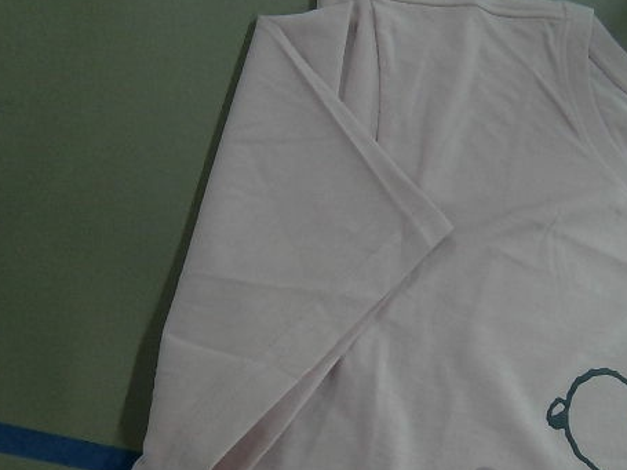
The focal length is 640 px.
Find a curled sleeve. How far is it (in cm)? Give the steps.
Location: (313, 225)
Opposite edges: (196, 229), (393, 288)
Size in pixels = sqrt((393 - 196)^2 + (288 - 229)^2) = 206 px
True size: about 9.2 cm
Distance = focal length * true size / size in pixels = 640 * 9.2 / 206 = 28.6 cm
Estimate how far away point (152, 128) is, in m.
0.27
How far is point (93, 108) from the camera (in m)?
0.26
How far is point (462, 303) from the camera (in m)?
0.32
